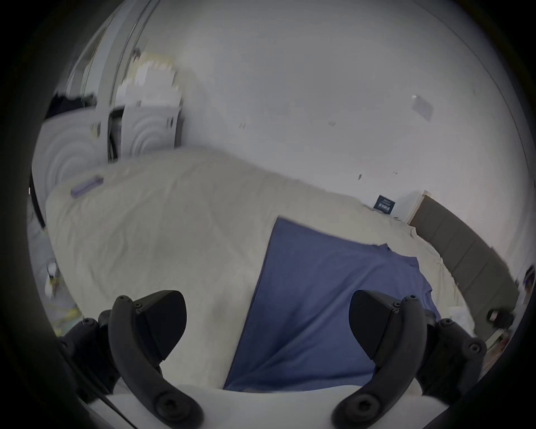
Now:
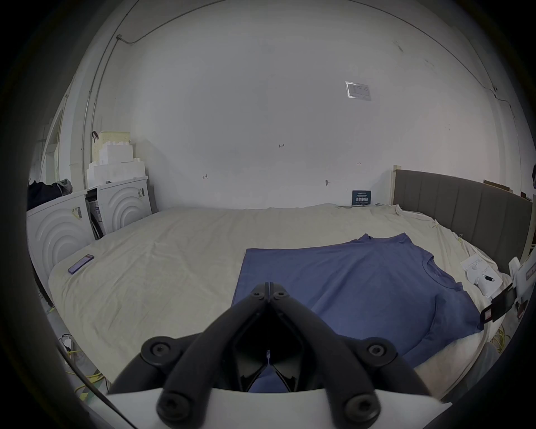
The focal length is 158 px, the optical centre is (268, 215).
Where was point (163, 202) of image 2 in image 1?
[190, 138]
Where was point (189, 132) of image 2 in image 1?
[240, 76]
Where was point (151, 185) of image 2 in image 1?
[182, 117]
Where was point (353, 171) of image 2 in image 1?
[388, 177]
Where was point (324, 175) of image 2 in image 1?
[361, 169]
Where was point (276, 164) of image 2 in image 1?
[320, 139]
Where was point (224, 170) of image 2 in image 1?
[265, 126]
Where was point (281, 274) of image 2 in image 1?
[309, 255]
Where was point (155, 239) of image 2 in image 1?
[177, 176]
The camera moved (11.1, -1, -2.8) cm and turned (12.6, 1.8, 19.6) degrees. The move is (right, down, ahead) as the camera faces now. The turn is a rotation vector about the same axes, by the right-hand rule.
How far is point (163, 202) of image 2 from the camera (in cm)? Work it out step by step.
Match in image 1: (190, 138)
Lens distortion: too large to triangulate
Depth by eye ≈ 134.9 cm
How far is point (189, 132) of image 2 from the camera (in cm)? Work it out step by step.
Match in image 1: (240, 76)
Lens distortion: too large to triangulate
Depth by eye ≈ 113.4 cm
